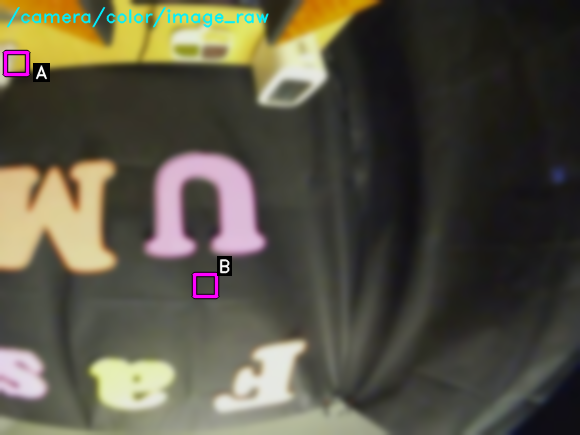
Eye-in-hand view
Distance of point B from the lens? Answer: 68.4 centimeters
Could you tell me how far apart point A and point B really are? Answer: 84.2 centimeters
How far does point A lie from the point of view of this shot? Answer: 45.5 centimeters
